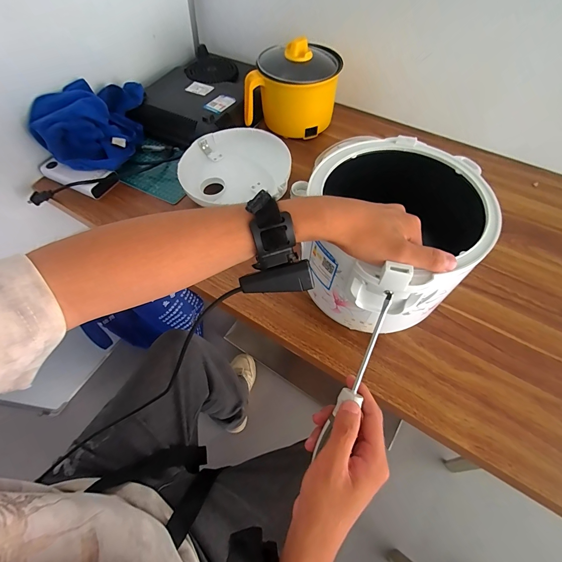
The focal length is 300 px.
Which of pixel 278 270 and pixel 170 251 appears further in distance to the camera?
pixel 278 270

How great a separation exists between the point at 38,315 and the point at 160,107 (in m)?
0.603

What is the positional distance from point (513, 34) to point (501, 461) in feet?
2.342

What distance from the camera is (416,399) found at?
0.386 m

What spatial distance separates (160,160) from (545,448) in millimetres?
768

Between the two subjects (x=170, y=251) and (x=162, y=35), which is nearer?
(x=170, y=251)

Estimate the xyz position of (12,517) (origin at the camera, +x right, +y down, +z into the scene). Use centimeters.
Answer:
(-19.5, 17.2, 21.8)

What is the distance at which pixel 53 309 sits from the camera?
0.222 metres

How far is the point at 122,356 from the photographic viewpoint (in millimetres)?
1181

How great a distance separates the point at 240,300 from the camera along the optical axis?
1.512ft

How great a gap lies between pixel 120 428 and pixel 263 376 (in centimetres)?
63.0

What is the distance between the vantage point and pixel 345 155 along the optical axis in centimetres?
37.2

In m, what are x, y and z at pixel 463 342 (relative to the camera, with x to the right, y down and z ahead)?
(0.263, 0.088, 0.431)

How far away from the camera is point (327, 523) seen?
23.4 cm

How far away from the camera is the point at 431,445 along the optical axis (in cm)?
99.2

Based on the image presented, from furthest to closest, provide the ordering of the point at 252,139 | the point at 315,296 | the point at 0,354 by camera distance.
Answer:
the point at 252,139 > the point at 315,296 > the point at 0,354

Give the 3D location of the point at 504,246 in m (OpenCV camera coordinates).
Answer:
(0.383, -0.059, 0.513)

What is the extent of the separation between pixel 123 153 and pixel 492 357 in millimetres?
759

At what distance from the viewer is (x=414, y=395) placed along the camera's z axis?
0.389 meters

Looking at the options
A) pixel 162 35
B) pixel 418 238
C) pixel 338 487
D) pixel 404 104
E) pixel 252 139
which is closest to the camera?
pixel 338 487

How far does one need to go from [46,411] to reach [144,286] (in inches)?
43.81

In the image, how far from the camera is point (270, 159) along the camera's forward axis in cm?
62.6

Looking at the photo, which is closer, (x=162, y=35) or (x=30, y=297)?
(x=30, y=297)
